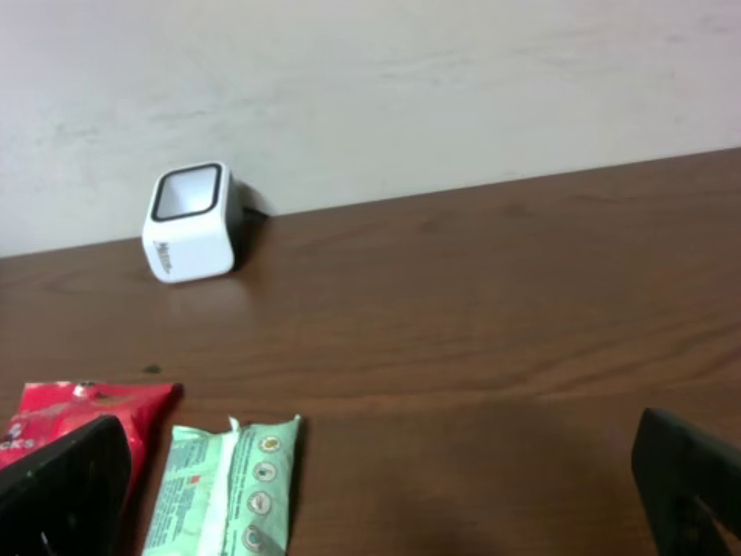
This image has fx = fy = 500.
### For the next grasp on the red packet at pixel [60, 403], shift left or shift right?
Left, as far as I can tell.

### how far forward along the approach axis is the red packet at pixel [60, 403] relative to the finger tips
0.205 meters or so.

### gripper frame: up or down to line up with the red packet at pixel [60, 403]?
Move the gripper down.

